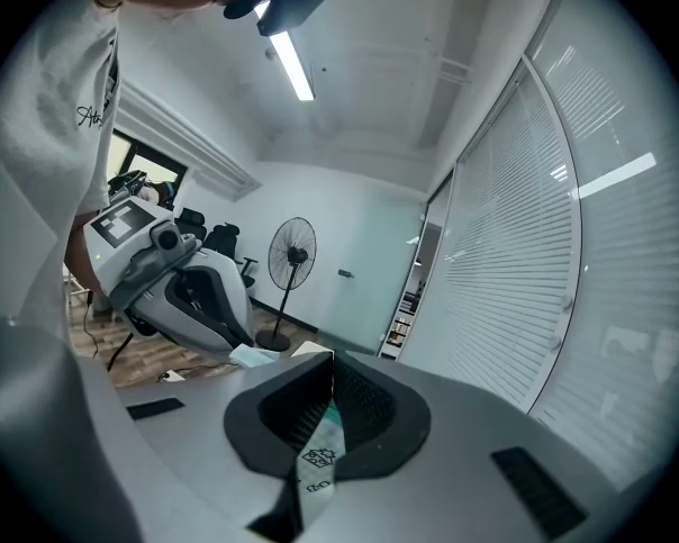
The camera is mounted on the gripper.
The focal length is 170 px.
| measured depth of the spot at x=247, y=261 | 254 cm |
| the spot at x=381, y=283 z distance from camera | 231 cm |
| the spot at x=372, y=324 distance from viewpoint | 233 cm |
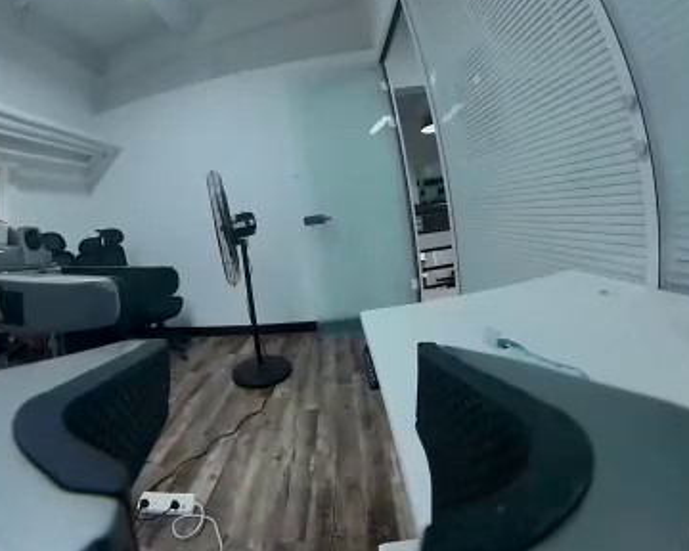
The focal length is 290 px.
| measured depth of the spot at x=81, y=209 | 226 cm |
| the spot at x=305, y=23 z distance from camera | 212 cm |
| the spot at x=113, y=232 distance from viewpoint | 204 cm |
